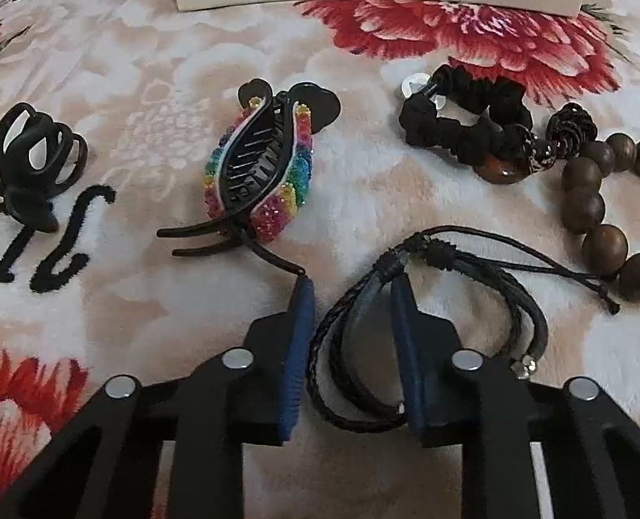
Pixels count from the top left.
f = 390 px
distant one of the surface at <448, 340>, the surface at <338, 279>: The surface at <338, 279>.
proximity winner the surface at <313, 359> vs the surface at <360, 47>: The surface at <313, 359>.
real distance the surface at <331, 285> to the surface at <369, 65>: 131 millimeters.
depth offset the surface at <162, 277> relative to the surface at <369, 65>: -55 millimeters.
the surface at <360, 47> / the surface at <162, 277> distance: 167 millimeters.
